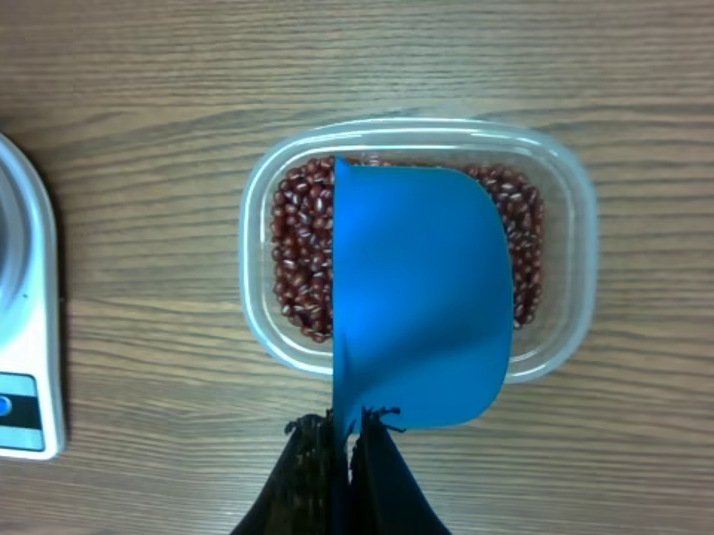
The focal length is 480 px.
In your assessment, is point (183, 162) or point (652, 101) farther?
point (183, 162)

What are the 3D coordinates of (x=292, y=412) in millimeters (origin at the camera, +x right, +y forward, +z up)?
(-41, 306, -92)

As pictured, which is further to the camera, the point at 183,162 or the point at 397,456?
the point at 183,162

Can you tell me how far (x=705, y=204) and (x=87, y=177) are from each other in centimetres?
37.0

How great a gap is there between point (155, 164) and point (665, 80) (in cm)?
30.1

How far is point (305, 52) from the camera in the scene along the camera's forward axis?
28.4cm

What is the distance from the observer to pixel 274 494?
6.3 centimetres

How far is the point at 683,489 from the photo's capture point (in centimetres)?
28.2

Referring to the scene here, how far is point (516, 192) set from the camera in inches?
9.63

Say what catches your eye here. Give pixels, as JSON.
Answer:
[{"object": "blue scoop", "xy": [420, 297]}]

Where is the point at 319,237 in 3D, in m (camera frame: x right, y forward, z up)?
(-0.019, 0.241, 0.015)

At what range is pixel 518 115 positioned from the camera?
10.75 inches

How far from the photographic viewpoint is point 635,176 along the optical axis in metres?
0.27

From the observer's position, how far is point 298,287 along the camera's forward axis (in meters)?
0.24

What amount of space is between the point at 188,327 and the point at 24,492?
0.17m

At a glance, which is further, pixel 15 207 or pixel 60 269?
pixel 60 269

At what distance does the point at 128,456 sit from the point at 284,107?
0.25 meters

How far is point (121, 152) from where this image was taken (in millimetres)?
303
